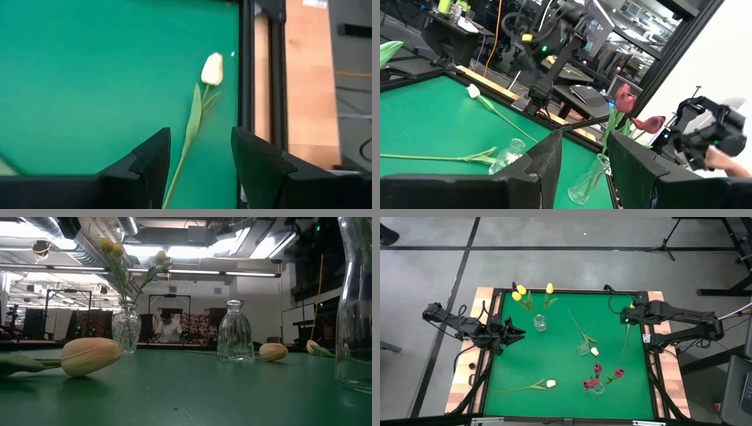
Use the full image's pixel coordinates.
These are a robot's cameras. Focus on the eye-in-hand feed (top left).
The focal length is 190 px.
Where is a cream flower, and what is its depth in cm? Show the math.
Position in the image: (212, 69)
Endpoints: (212, 54), (212, 85)
Size in pixels = 85 - 54 = 31 px
Real size: about 5.2 cm
Distance = focal length * real size / size in pixels = 190 * 5.2 / 31 = 31.9 cm
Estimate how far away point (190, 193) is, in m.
0.280
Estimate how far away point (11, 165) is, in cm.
26.2
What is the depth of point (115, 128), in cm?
28.7
